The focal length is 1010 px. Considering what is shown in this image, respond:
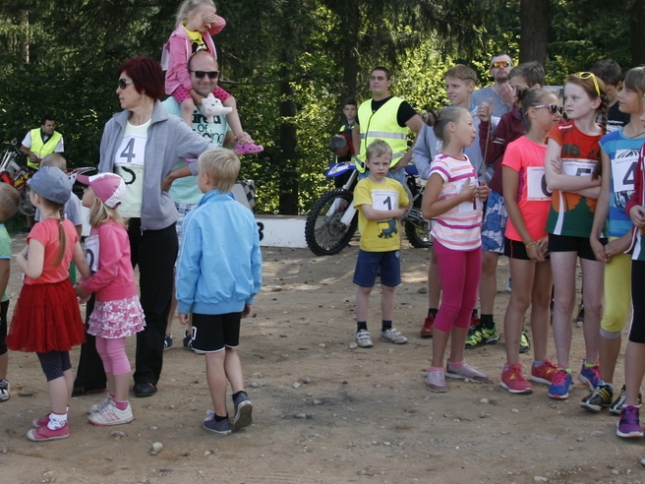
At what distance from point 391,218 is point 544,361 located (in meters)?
1.35

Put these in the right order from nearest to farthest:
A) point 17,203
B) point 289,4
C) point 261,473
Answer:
point 261,473 < point 17,203 < point 289,4

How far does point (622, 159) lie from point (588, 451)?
1441mm

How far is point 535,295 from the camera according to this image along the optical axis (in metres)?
6.00

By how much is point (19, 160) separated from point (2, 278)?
8.56 metres

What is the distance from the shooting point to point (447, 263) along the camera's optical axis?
5972 millimetres

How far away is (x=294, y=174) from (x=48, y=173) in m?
13.5

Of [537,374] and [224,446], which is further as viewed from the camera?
[537,374]

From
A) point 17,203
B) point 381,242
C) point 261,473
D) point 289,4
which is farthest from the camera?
point 289,4

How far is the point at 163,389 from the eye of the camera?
6.00 meters

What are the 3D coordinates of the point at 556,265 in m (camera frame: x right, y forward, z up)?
(1.25, 5.66, -0.12)

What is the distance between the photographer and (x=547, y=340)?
6490 millimetres

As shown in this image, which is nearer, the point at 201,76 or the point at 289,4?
the point at 201,76

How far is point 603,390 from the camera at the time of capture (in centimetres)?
564

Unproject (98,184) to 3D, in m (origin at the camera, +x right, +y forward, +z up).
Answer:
(-1.16, 5.15, 0.30)

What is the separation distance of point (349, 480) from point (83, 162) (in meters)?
12.9

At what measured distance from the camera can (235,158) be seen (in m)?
5.09

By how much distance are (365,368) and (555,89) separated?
2105mm

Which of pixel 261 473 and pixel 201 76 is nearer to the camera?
pixel 261 473

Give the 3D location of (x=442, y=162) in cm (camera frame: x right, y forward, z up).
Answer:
(71, 610, 47)

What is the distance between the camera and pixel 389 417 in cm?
556

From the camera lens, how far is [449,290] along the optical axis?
5921 millimetres

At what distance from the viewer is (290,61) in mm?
16067
